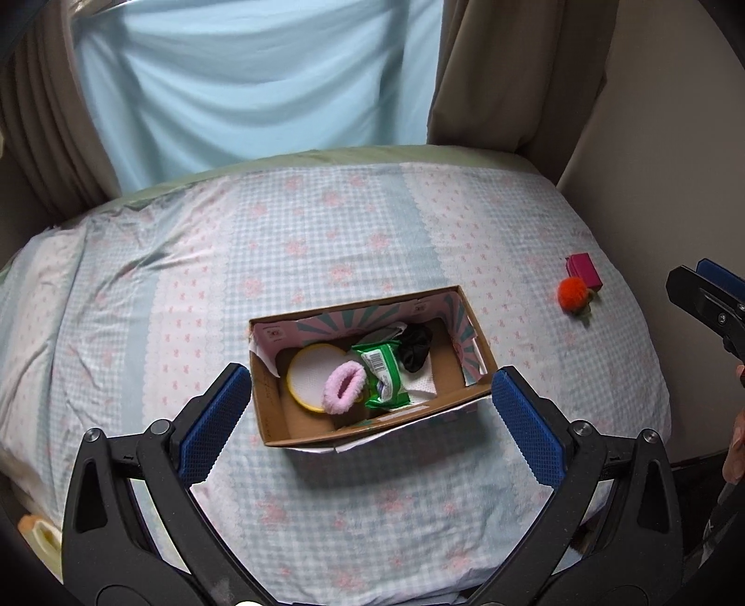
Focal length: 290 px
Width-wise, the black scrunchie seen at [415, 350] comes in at 4.7 centimetres.
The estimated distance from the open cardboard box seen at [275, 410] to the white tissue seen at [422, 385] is 21.9 centimetres.
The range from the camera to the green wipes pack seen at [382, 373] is 38.4 centimetres.
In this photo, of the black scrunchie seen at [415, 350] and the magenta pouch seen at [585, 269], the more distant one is the magenta pouch.
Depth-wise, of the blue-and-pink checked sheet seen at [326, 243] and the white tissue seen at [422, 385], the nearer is the white tissue.
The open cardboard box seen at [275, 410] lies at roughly 35.2 centimetres from the camera.
